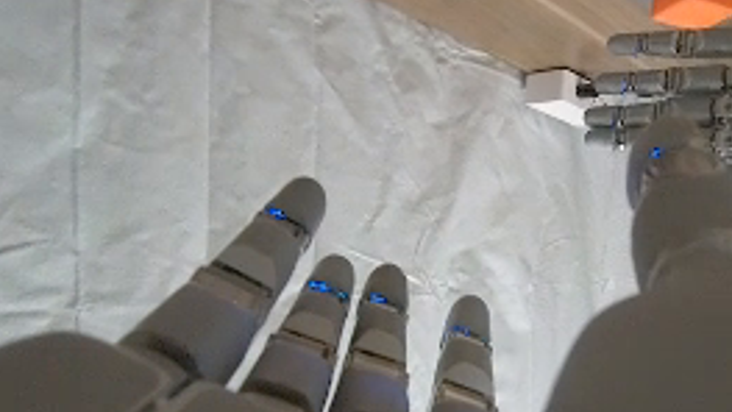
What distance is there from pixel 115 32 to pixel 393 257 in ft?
1.179

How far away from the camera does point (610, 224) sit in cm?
107.7

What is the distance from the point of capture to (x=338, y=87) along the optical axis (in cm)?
73.0

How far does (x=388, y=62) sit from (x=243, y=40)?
183mm

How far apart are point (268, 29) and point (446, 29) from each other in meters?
0.244

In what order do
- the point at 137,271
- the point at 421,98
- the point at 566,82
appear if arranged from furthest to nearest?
the point at 566,82 > the point at 421,98 > the point at 137,271

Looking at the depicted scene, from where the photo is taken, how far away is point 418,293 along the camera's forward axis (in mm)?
789

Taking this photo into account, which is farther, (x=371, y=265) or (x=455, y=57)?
(x=455, y=57)

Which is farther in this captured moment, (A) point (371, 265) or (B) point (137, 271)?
(A) point (371, 265)

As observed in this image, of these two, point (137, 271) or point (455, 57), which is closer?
point (137, 271)

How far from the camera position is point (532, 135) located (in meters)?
0.940

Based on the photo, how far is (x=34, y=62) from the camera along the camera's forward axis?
1.833ft

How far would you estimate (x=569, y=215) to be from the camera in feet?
3.271

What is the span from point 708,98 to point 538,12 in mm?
355

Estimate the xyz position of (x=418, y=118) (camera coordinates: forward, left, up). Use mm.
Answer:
(798, -73, 101)

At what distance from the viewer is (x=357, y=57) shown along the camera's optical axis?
745 millimetres

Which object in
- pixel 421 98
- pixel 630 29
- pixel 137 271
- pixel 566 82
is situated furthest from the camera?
pixel 566 82

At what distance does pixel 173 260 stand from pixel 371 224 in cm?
22.9

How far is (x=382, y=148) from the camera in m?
0.764

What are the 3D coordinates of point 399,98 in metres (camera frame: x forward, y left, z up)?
(0.781, -0.047, 0.120)

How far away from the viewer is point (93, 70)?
584 mm

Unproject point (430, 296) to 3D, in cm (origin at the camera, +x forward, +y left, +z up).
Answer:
(80.2, -8.8, -11.1)

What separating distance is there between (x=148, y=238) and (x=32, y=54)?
16.0 centimetres
